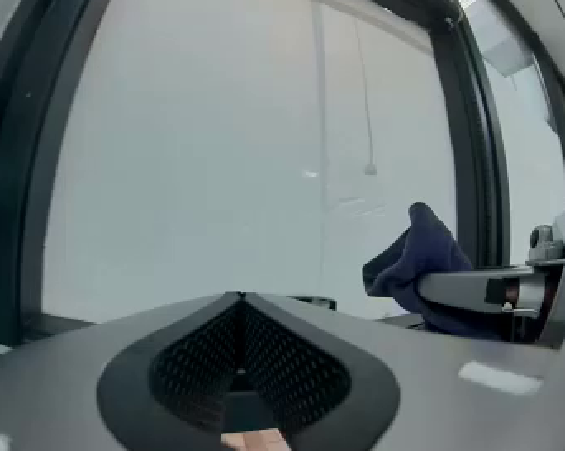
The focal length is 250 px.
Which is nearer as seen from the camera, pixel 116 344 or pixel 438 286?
pixel 116 344

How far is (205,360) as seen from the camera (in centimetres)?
8.7

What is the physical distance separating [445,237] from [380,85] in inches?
15.92

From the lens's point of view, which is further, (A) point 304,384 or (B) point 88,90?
(B) point 88,90

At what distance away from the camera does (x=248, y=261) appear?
0.365 meters

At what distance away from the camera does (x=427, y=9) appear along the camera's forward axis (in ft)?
1.521

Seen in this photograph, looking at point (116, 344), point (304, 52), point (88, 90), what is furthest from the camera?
point (304, 52)

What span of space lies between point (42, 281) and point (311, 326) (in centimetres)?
35.9

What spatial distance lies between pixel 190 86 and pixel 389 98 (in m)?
0.409

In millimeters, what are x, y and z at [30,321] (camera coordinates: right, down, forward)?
(-299, 137, 213)

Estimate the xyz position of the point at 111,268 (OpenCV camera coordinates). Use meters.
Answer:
(-0.224, 0.066, 0.289)

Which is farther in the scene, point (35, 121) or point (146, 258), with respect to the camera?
point (146, 258)

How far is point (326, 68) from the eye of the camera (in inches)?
16.42

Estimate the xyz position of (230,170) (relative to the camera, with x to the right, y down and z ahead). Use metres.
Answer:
(-0.074, -0.078, 0.349)

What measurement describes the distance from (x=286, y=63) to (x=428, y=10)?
1.527ft

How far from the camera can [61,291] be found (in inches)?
10.26

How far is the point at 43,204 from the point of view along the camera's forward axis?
229 millimetres

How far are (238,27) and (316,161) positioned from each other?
275 mm

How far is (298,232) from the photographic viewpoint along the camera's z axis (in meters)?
0.396

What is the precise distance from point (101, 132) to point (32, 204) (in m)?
0.135

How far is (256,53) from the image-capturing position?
0.360 m

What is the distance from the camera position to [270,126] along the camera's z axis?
1.221ft

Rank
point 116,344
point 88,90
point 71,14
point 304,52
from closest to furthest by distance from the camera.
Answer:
point 116,344, point 71,14, point 88,90, point 304,52
